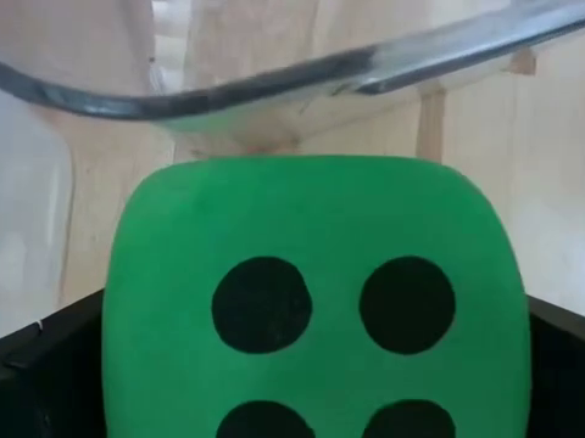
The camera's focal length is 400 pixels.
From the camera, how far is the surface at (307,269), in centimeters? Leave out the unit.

7.0

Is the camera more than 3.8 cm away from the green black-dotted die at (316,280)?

yes

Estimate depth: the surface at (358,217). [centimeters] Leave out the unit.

7.1

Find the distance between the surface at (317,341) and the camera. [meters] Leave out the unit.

0.069

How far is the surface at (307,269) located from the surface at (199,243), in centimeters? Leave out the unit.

1.9

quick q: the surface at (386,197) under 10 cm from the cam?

yes

